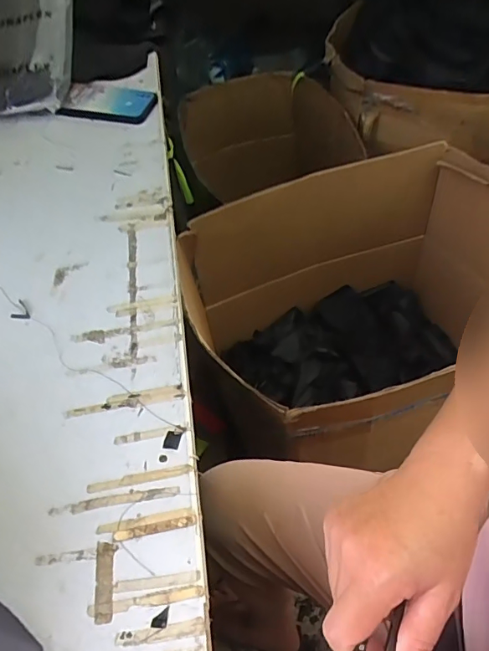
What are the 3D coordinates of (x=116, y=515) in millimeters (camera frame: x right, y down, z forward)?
(-119, 179, 422)

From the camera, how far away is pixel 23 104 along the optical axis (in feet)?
2.762

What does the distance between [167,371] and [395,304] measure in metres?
0.875

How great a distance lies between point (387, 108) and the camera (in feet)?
4.060

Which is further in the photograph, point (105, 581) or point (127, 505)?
point (127, 505)

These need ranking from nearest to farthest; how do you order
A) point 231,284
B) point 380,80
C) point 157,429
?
point 157,429 → point 231,284 → point 380,80

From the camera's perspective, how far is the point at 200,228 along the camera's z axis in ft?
3.081

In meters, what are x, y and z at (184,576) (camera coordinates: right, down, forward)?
(-0.053, 0.218, 0.378)

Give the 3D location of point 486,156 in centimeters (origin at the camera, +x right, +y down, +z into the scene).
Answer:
(63.8, -43.0, 127.2)

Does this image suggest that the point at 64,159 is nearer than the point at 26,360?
No

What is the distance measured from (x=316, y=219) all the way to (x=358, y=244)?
0.148 meters

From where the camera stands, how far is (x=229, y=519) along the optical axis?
498 mm

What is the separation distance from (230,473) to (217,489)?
36mm

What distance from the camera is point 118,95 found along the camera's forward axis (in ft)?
2.851

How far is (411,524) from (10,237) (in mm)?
628

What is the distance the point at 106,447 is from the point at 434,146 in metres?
0.908

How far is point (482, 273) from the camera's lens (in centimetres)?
122.0

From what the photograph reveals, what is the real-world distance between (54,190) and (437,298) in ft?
3.160

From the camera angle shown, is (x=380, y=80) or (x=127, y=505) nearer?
(x=127, y=505)

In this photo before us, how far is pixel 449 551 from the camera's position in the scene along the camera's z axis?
22.5 cm

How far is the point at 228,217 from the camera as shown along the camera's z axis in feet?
3.132

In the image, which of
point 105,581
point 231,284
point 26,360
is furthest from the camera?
point 231,284

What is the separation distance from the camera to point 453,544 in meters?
0.228
